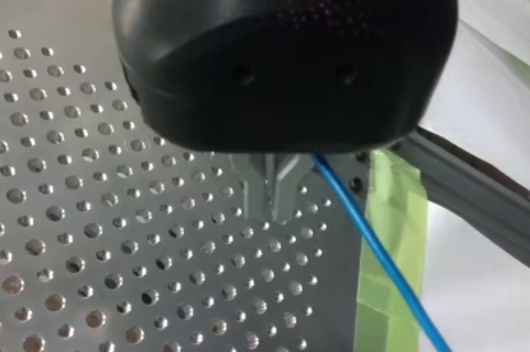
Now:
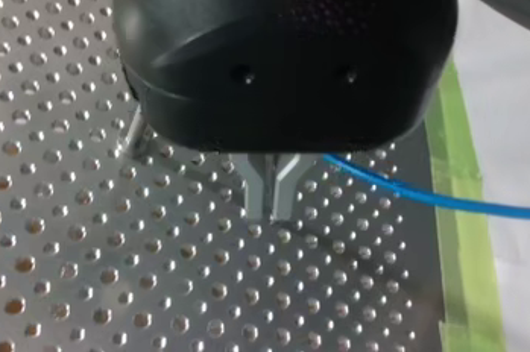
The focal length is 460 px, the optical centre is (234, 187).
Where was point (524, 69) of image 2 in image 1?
[519, 332]
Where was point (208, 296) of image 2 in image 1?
out of view
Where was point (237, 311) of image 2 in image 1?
out of view
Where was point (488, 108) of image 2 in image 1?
out of view
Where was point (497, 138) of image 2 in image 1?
out of view
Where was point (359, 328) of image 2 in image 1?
out of view
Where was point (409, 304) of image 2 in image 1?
out of view
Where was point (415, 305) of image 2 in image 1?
out of view
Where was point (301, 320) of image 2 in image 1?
out of view
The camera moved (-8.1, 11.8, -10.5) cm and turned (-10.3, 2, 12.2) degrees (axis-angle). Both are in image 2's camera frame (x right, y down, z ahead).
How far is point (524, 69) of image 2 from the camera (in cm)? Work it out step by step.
Match in image 1: (519, 332)
Lens distortion: small
Corrected for the turn = (519, 332) rotated by (10.3, -2, -12.2) degrees = (504, 186)
Shift in y = 186 - 69 = 117 px
Pixels from centre = 186 - 187 = -1 px
Depth = (focal length × move down - pixels from centre × move ahead) / shift = (460 × 11.8 - (-1) × (-10.5)) / 117 = (5428 - 10.5) / 117 = 5417.5 / 117 = 46.3 cm
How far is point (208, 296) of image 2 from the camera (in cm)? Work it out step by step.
Match in image 1: out of view, so can't triangulate
Estimated depth ≈ 25.3 cm
